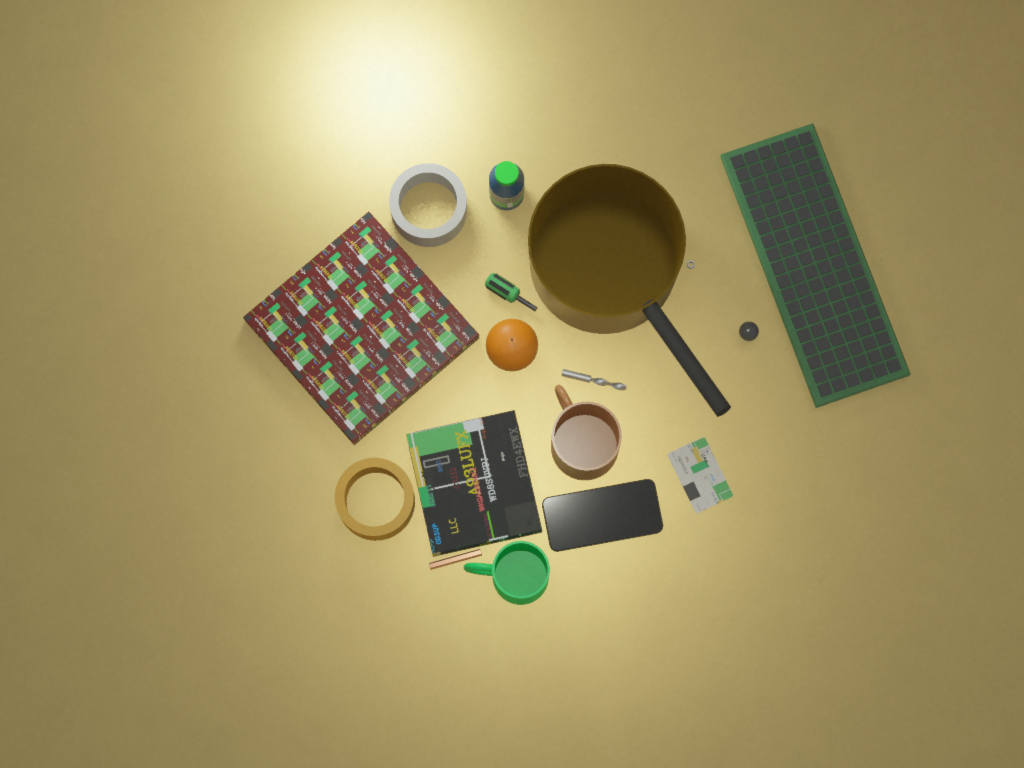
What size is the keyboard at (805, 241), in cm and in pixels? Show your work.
True size ≈ 35.7 cm
Edges: (767, 139), (863, 391)
Apparent size = √((863 − 767)² + (391 − 139)²) = 270 px
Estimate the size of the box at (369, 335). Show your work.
True size ≈ 22.2 cm
Edges: (307, 263), (417, 391)
Apparent size = √((417 − 307)² + (391 − 263)²) = 169 px
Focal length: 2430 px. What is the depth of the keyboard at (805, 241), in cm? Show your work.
Depth = focal length × true size ÷ apparent size = 2430 × 35.7 ÷ 270 = 321.3 cm
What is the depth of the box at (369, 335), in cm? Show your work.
Depth = focal length × true size ÷ apparent size = 2430 × 22.2 ÷ 169 = 319.2 cm
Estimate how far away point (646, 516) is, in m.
3.109
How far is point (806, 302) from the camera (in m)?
3.154
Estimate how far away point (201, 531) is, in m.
3.114
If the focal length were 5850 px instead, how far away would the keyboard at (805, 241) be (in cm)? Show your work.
Depth = focal length × true size ÷ apparent size = 5850 × 35.7 ÷ 270 = 773.5 cm
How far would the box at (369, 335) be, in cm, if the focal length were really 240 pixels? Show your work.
Depth = focal length × true size ÷ apparent size = 240 × 22.2 ÷ 169 = 31.5 cm
